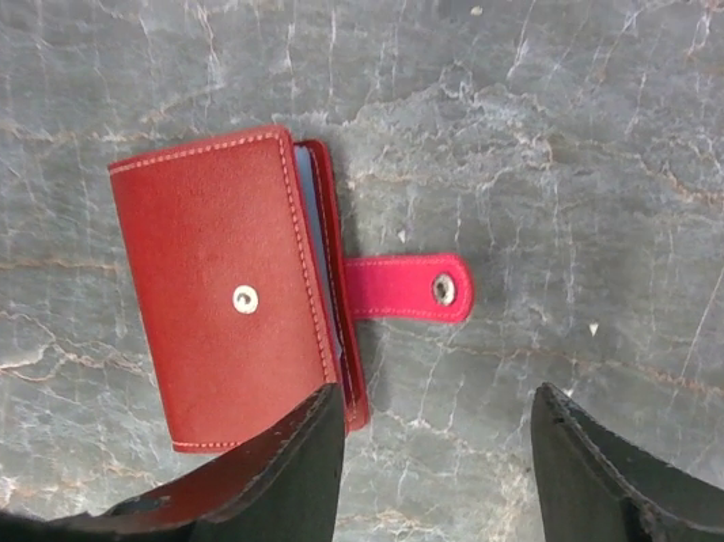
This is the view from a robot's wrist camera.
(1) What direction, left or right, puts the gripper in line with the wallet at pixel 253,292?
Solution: left
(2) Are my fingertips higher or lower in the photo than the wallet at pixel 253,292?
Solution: lower
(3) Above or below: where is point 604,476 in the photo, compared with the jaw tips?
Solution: below
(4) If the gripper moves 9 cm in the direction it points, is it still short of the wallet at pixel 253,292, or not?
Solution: no
